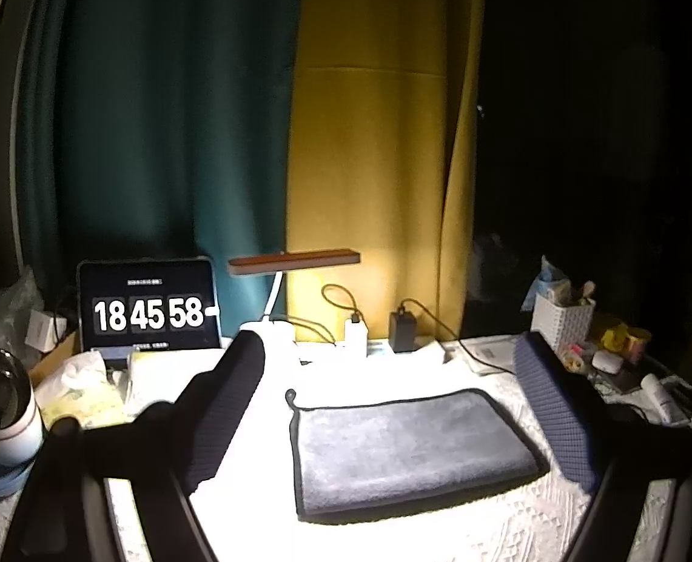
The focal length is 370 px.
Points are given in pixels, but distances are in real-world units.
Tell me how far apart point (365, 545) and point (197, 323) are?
42.7 centimetres

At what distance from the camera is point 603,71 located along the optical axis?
58.0cm

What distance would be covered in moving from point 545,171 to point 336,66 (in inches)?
17.68

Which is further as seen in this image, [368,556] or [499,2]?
[499,2]

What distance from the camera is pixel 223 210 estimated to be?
22.43 inches

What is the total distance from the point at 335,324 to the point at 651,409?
58.5 centimetres

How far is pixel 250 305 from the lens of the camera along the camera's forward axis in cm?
63.3

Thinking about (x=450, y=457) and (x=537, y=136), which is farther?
(x=537, y=136)

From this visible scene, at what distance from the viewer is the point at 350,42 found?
47.2 cm

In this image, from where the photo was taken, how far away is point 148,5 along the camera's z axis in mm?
427

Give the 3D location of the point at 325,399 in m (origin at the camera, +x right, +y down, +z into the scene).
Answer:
(-0.034, 0.179, 0.545)

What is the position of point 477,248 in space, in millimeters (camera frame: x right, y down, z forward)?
(244, -59, 664)

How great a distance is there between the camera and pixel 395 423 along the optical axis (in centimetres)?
49.2

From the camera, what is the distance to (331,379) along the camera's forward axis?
0.594 metres

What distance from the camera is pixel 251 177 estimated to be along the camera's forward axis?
1.851ft

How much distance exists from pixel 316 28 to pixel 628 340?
0.778 metres

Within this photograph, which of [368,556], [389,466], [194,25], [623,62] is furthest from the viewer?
[623,62]
